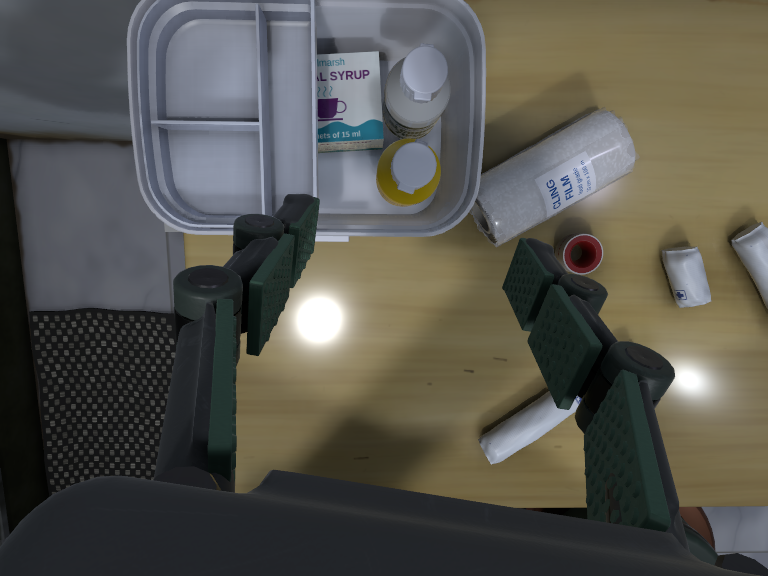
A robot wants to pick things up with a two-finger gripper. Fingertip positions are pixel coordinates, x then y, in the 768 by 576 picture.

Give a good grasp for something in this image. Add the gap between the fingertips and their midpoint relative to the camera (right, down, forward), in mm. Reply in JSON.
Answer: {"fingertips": [[643, 305], [713, 244]], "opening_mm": 75, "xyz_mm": [249, -11, 375]}

